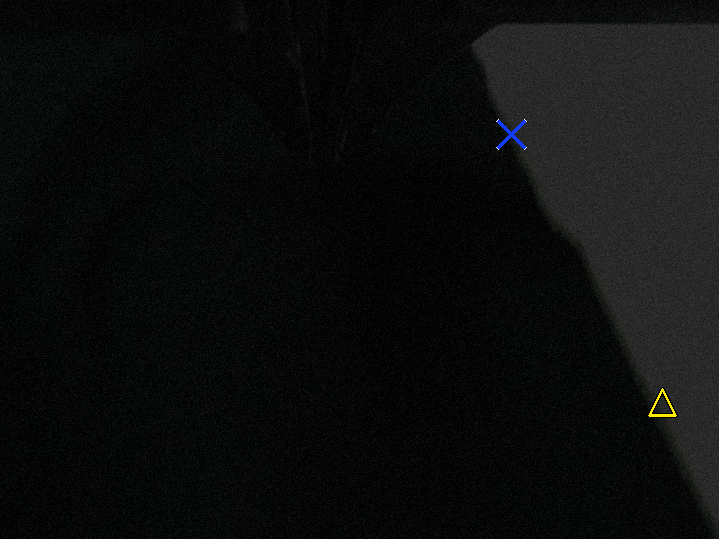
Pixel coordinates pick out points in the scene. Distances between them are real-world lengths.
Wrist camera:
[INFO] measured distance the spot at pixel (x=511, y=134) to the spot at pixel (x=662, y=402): 68 millimetres
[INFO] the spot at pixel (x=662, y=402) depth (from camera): 130 millimetres
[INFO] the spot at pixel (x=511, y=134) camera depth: 169 millimetres
